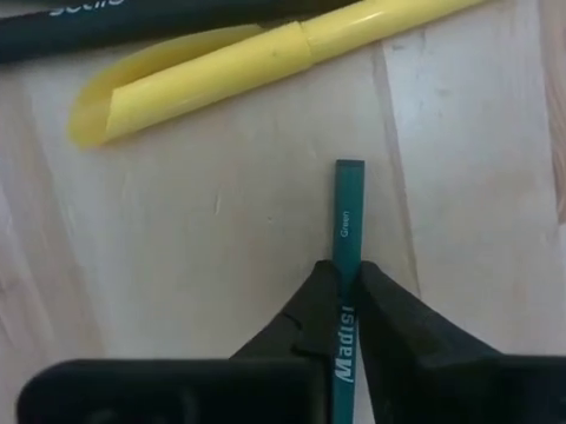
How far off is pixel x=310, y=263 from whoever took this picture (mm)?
92 mm

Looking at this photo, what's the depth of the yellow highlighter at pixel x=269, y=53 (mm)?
83 mm

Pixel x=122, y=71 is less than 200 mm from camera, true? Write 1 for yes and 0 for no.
1

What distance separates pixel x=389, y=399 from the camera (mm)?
68 mm

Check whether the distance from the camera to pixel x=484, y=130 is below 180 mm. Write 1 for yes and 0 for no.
1

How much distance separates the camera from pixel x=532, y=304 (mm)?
96 mm

